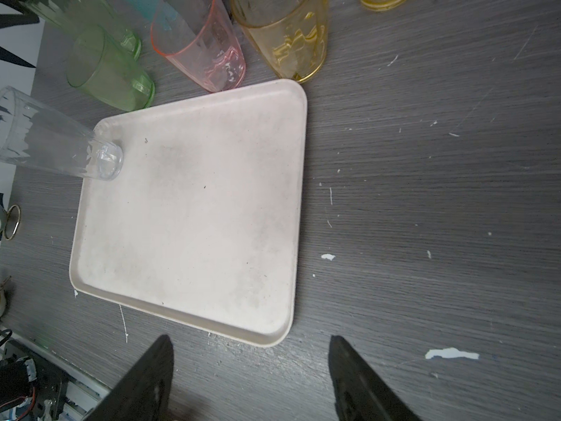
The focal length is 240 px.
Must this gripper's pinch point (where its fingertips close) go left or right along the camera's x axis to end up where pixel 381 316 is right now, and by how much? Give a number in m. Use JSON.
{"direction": "right", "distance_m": 0.097}

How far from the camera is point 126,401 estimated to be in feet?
0.187

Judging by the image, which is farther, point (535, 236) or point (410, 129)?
point (410, 129)

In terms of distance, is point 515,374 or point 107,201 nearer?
point 515,374

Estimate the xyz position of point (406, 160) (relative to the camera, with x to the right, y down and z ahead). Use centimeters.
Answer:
(11.3, -4.2, 22.8)

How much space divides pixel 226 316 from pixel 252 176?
0.503 feet

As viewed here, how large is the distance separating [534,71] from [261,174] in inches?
9.40

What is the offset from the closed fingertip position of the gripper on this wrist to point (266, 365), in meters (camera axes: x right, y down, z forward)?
(-0.006, 0.098, 0.148)

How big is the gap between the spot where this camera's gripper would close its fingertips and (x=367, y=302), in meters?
0.156

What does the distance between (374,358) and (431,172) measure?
0.159 metres

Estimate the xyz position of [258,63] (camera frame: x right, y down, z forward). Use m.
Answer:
(-0.030, -0.173, 0.298)

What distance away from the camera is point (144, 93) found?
0.339 metres

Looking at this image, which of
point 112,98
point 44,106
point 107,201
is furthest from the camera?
point 107,201

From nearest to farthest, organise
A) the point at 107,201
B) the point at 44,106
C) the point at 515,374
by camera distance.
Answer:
the point at 515,374, the point at 44,106, the point at 107,201

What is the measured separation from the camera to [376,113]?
0.244m

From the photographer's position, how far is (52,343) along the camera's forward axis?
359 mm

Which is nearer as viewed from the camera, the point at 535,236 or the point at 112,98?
the point at 535,236

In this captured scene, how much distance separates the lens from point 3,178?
506 millimetres

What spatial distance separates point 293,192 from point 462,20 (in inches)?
8.11

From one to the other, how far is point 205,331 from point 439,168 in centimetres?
27.2

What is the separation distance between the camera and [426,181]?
0.221 meters

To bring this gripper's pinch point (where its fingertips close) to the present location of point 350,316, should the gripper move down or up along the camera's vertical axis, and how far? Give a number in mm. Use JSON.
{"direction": "down", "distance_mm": 40}

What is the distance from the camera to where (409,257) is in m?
0.217

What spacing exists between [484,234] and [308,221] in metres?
0.138

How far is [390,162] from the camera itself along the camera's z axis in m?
0.233

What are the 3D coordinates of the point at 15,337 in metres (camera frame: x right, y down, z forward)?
(-0.511, 0.228, 0.397)

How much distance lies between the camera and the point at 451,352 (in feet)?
0.650
